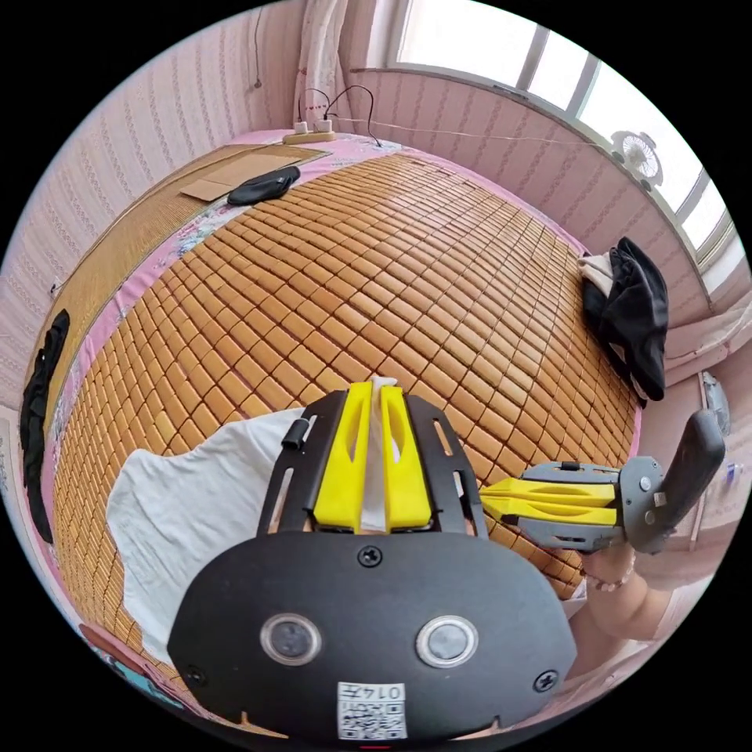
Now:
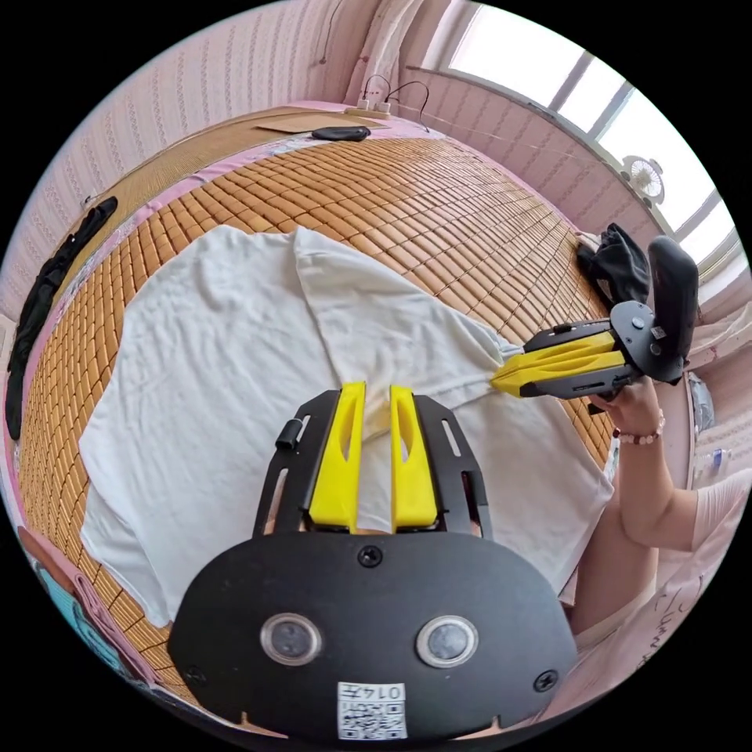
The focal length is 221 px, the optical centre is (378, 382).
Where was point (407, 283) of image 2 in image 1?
hidden
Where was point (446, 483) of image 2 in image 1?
on the gripper
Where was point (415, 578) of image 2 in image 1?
on the gripper
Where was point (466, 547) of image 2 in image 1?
on the gripper
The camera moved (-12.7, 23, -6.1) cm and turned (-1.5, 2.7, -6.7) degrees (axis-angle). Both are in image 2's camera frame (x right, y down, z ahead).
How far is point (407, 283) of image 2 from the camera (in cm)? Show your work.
In image 1: hidden, so can't triangulate
Depth by eye ≈ 20.6 cm
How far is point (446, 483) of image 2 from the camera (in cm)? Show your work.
In image 1: it moves with the camera, so can't triangulate
Depth by eye ≈ 7.0 cm
